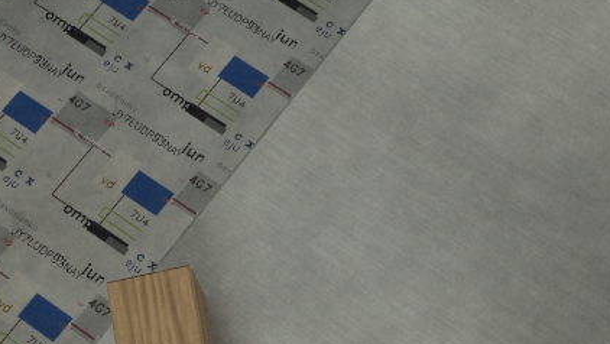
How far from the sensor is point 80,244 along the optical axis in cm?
136.5

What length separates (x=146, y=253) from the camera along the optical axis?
1.356 metres

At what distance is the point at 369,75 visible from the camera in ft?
2.234

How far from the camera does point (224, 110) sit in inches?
55.58

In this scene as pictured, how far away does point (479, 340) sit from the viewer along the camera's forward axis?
0.623m

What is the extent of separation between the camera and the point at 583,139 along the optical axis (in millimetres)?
658

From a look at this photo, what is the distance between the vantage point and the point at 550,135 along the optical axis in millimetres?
661
